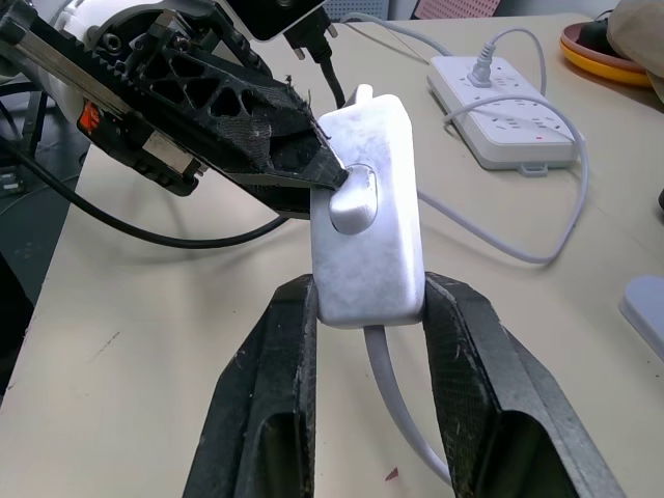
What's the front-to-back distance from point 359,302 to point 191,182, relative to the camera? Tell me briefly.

Looks like 8.8 cm.

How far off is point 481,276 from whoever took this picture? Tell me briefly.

Estimated at 25.4 cm.

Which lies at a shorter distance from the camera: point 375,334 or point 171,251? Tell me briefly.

Going with point 375,334.

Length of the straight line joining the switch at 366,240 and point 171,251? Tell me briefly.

About 19.7 cm apart.

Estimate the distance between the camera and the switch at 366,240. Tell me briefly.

It's roughly 9.2 cm from the lens.

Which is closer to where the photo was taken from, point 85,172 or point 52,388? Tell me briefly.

Looks like point 52,388.

